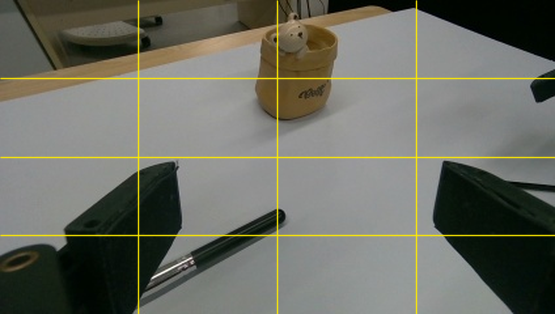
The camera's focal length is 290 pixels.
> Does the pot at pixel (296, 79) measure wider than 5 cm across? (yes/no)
Yes.
